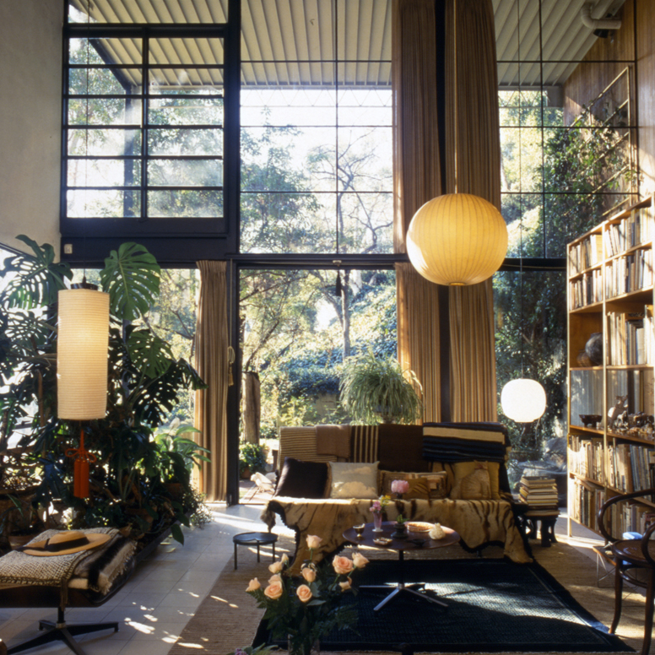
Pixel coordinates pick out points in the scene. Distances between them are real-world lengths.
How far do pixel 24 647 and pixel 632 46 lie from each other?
752cm

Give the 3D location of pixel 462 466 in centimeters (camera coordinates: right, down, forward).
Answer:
(117, 120, 523)

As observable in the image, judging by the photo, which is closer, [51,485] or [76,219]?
[51,485]

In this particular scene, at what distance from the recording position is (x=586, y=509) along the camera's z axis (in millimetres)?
5144

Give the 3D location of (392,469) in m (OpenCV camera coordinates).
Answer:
(0.57, 1.25, 5.32)

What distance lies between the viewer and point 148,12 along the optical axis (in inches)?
280

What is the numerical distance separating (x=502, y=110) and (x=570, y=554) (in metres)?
4.80

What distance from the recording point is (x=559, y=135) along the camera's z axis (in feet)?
22.7

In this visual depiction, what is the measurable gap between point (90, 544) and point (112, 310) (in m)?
2.06

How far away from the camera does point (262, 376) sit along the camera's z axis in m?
9.43

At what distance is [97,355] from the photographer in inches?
148

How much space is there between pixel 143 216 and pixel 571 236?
15.5 feet

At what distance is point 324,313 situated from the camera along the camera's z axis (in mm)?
9235

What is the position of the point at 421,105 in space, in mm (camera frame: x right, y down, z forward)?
(1043, -2446, 6929)

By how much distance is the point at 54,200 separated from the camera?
22.2 ft

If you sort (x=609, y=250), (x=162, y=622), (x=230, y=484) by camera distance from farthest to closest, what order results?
(x=230, y=484)
(x=609, y=250)
(x=162, y=622)

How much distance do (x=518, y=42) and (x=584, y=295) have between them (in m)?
3.48

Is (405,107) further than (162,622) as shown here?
Yes

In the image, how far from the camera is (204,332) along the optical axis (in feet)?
22.0

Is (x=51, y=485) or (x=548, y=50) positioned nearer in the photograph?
(x=51, y=485)

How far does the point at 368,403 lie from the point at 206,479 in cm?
201

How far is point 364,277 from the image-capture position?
8938mm

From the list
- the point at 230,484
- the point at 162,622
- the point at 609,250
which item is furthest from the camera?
the point at 230,484
